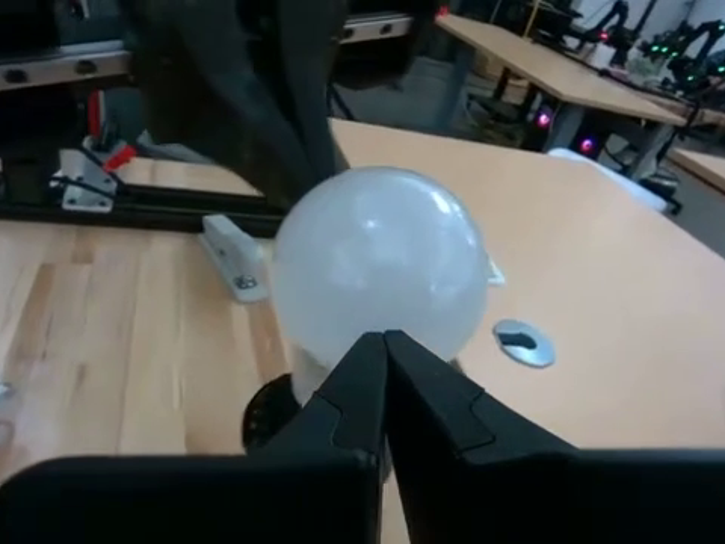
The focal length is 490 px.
**how far is it the surface at (280, 109) to the surface at (310, 62)**
1.9 cm.

**What's the z-distance of the surface at (665, 399) from the camera?
A: 56.1 cm
B: 120.7 cm**
A

**The surface at (136, 420) — depth?
A: 36.9 cm
B: 77.3 cm**
A

**What's the camera's distance to the surface at (532, 189)?
A: 718.4 cm
B: 99.8 cm
C: 372.0 cm
D: 192.7 cm**
B

**Which is at less depth: the surface at (2, 377) or the surface at (310, 62)?
A: the surface at (310, 62)
B: the surface at (2, 377)**
A

**the depth at the surface at (284, 173)?
A: 9.7 cm
B: 15.4 cm**
B

**Length of the straight line joining the surface at (532, 189) and the surface at (665, 399)?
A: 12.0 cm
B: 113.2 cm
C: 53.6 cm
D: 25.4 cm**
C

